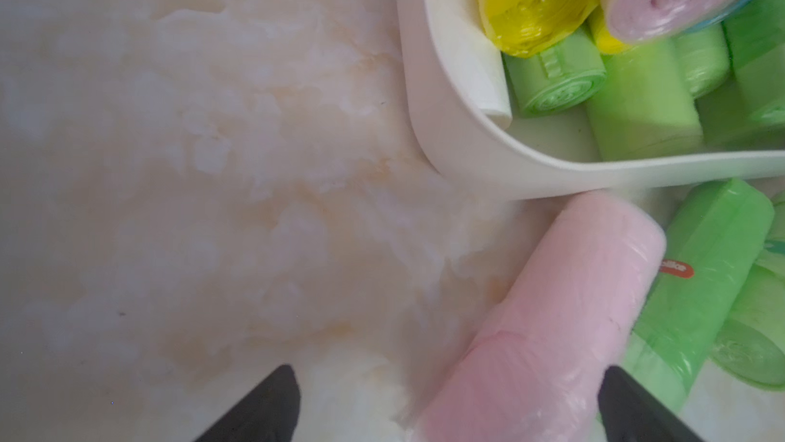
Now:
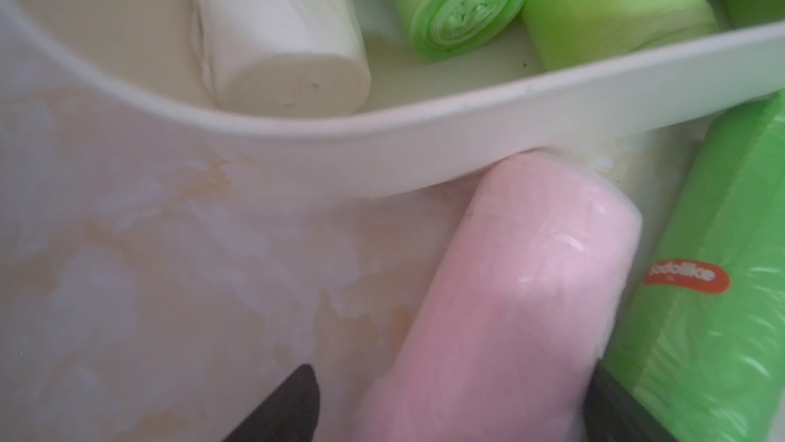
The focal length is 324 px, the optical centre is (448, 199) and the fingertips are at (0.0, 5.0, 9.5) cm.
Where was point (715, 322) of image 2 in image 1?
[683, 292]
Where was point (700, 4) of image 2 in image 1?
[696, 124]
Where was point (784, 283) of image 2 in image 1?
[722, 278]
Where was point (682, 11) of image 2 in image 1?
[686, 127]
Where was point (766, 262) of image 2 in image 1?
[714, 266]
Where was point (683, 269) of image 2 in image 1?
[668, 264]
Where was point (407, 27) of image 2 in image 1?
[528, 98]
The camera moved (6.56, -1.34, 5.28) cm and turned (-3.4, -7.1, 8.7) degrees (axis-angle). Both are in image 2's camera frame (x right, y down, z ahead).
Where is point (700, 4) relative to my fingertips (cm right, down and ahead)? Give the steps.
Same point in image 1: (696, 124)
Lens distortion: small
Corrected for the turn = (696, 124) rotated by (3.4, 7.1, -8.7) degrees = (754, 49)
Parallax in x = 754 - 700 = 54 px
Pixels from centre = 754 - 448 = 306 px
Depth = (focal length × move right - pixels from centre × move ahead) / parallax = (324 × 6.56 - 306 × 5.28) / 54 = (2125.44 - 1615.68) / 54 = 509.76 / 54 = 9.4 cm
Right of the camera ≈ 7.4 cm
Down from the camera ≈ -5.3 cm
From the fingertips = (right, down, depth) - fingertips = (7.4, -5.3, 9.4) - (0.0, 5.0, 9.5) = (7.4, -10.3, -0.1) cm
Would closing now pinch that exact spot? no
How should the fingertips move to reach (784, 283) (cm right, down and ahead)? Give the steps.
Same point in image 1: (722, 278)
Lens distortion: small, but non-square pixels can throw off triangulation
Depth by eye ≈ 9.3 cm
Right of the camera = (x - centre x) × depth / focal length = (784 - 448) × 9.3 / 324 = 9.6 cm
Down from the camera = (y - centre y) × depth / focal length = (283 - 199) × 9.3 / 324 = 2.4 cm
From the fingertips = (right, down, depth) - fingertips = (9.6, 2.4, 9.3) - (0.0, 5.0, 9.5) = (9.6, -2.6, -0.2) cm
Would closing now pinch that exact spot? no
